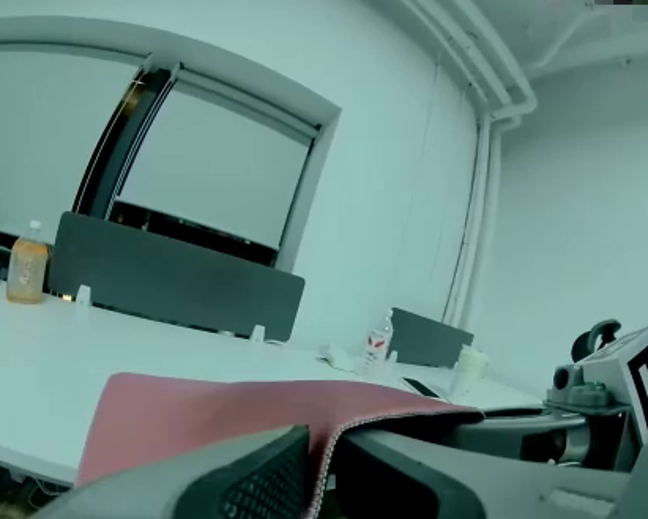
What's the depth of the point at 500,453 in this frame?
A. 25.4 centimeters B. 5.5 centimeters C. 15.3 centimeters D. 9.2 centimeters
D. 9.2 centimeters
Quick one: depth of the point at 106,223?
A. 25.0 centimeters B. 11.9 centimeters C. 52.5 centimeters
C. 52.5 centimeters
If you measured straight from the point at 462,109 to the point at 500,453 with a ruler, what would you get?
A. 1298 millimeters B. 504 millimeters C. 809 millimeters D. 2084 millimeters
D. 2084 millimeters
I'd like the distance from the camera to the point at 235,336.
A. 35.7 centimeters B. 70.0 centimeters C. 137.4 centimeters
B. 70.0 centimeters
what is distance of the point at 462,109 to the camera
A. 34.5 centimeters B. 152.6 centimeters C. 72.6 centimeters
B. 152.6 centimeters
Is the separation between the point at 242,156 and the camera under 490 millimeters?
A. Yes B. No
B. No
